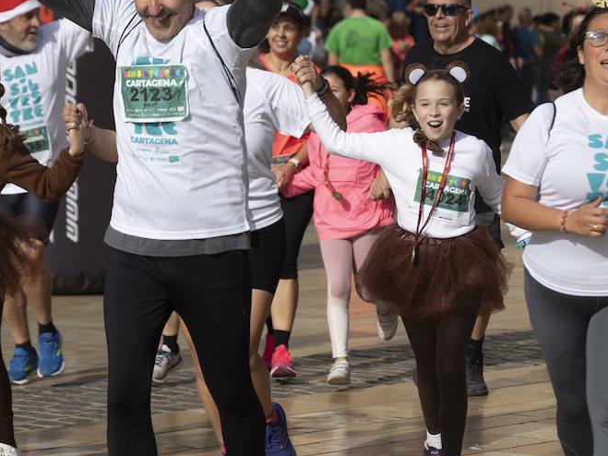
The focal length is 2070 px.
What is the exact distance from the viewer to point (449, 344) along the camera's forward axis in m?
7.40

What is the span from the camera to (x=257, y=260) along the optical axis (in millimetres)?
7801

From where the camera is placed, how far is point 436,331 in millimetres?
7489

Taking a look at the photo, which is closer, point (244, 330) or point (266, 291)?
point (244, 330)

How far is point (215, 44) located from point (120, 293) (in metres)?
0.77

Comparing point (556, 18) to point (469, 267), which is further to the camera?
point (556, 18)

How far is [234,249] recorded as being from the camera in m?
6.02

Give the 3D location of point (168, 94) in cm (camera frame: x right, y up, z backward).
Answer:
(-39, 39, -600)

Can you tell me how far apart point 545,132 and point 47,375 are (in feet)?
13.9

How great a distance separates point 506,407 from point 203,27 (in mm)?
3636

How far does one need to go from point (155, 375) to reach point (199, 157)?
13.0 feet

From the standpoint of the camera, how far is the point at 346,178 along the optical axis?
993cm

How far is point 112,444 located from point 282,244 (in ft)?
6.02

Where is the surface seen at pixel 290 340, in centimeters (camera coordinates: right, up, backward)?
(-8, -62, -1150)

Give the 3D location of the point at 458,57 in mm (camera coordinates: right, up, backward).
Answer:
(686, 758, -9207)

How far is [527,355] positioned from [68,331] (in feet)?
8.50

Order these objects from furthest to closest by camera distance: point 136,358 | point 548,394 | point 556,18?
1. point 556,18
2. point 548,394
3. point 136,358

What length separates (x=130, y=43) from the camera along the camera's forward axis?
6.10 metres

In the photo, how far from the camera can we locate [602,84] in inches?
250

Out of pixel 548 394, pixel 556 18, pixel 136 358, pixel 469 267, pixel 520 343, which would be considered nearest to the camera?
pixel 136 358

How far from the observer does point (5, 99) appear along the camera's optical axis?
941 centimetres

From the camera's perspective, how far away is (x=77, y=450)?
8176mm
